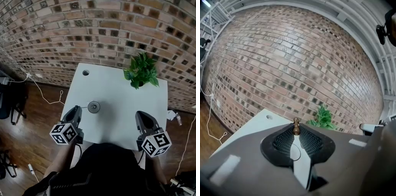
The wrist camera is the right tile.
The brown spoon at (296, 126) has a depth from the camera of 101 mm.
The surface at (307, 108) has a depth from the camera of 545 mm.
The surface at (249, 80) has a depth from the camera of 437 mm.
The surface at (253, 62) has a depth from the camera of 414 mm.
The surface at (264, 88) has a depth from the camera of 471 mm.
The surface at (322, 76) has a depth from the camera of 513 mm.
